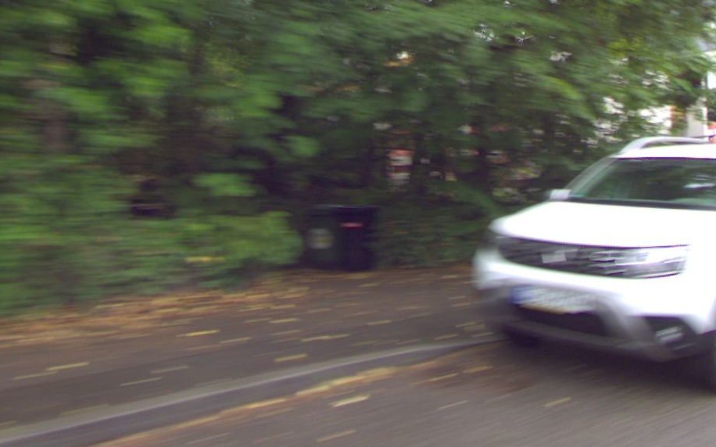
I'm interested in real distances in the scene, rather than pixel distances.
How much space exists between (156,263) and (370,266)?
4118mm

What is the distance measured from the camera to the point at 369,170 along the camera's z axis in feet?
52.9

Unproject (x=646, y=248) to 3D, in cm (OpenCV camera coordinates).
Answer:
(185, 15, 506)

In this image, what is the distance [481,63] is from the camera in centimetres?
861

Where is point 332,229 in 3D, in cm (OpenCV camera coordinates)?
(-38, 8, 1145)

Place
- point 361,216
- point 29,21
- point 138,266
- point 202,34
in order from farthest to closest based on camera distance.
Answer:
1. point 361,216
2. point 202,34
3. point 138,266
4. point 29,21

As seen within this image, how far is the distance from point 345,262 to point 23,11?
6126 millimetres

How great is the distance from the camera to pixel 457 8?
8.79 m

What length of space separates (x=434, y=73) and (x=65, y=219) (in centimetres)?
433

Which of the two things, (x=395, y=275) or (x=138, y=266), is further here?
(x=395, y=275)

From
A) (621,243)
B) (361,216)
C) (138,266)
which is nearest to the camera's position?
(621,243)

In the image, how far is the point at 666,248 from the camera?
5019mm

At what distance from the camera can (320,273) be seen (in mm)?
10451

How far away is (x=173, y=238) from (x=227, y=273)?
697 millimetres

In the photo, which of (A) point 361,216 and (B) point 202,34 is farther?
(A) point 361,216

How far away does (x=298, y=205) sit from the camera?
12.9m

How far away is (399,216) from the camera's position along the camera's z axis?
10.8m

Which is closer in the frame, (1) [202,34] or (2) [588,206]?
(2) [588,206]

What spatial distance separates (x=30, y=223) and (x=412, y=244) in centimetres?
569

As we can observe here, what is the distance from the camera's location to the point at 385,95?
426 inches

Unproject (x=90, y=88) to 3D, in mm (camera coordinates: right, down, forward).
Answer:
(-2450, -1186, 6953)

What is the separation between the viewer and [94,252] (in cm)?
710

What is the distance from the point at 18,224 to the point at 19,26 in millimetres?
1596
